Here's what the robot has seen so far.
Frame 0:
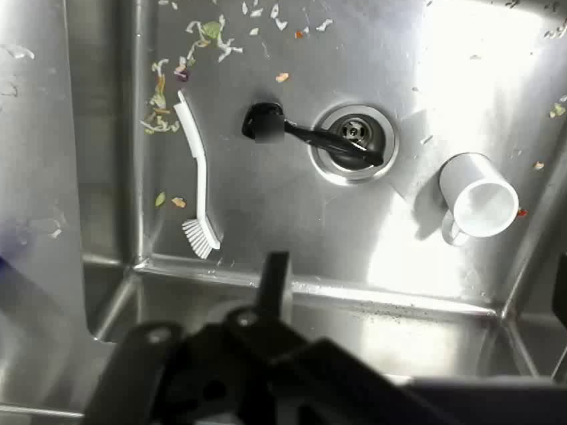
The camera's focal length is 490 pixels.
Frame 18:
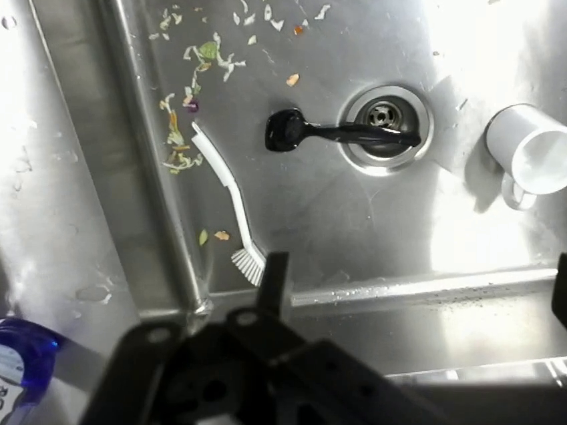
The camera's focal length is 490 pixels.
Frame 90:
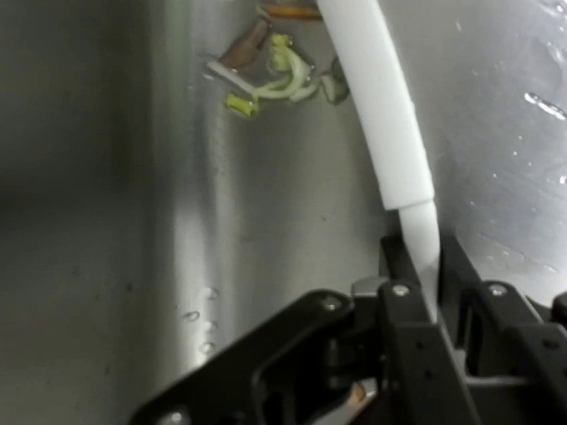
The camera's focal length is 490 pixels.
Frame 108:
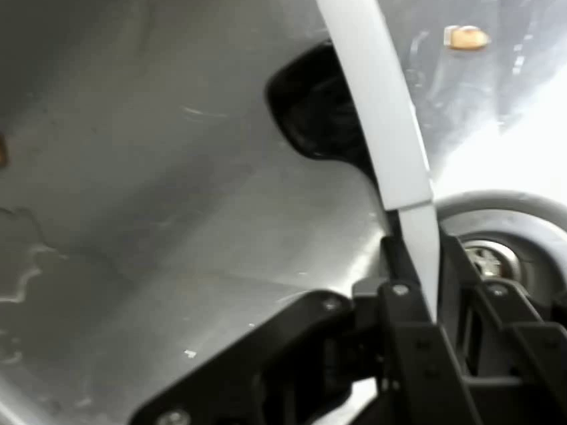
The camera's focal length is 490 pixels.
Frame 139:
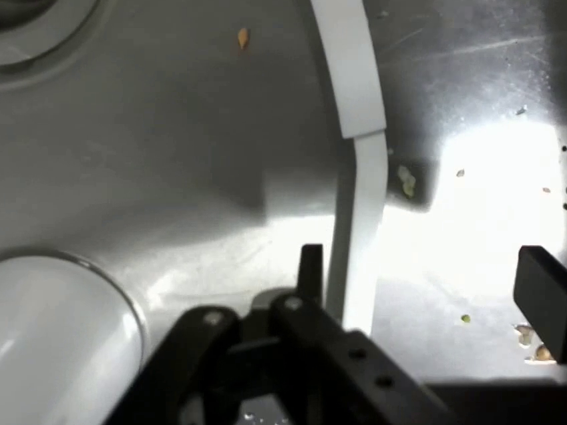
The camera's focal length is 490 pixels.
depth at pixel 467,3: 18.5 centimeters
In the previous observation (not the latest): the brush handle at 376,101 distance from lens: 15.8 centimeters
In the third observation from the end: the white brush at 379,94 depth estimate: 15.5 centimeters
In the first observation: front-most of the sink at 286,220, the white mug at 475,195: the white mug
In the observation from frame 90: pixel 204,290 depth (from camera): 19.5 centimeters
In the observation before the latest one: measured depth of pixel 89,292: 29.4 centimeters
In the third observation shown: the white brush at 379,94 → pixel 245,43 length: 5.0 centimeters
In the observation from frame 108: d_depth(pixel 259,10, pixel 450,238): 7.1 centimeters
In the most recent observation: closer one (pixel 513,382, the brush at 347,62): pixel 513,382
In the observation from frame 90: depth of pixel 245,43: 17.0 centimeters
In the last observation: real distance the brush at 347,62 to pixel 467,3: 5.2 centimeters
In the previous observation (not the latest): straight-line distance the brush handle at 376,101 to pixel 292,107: 5.7 centimeters
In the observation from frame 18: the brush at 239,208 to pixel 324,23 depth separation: 11.2 centimeters
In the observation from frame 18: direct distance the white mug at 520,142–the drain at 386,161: 17.3 centimeters
